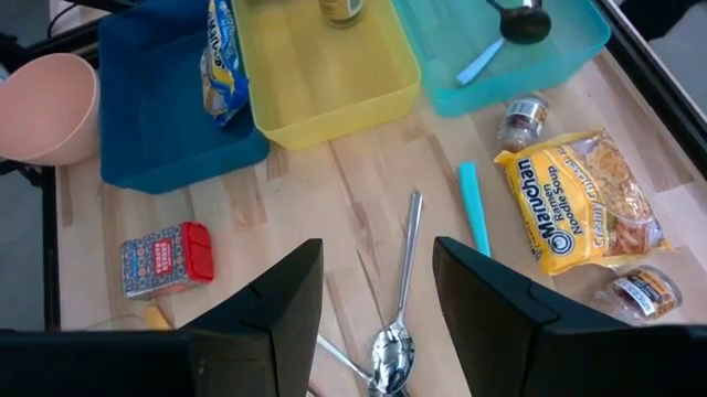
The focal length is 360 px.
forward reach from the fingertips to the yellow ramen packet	215 mm.
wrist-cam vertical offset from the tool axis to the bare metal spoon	157 mm down.
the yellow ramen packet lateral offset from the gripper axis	209 mm to the right.
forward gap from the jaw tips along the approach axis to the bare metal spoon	227 mm.
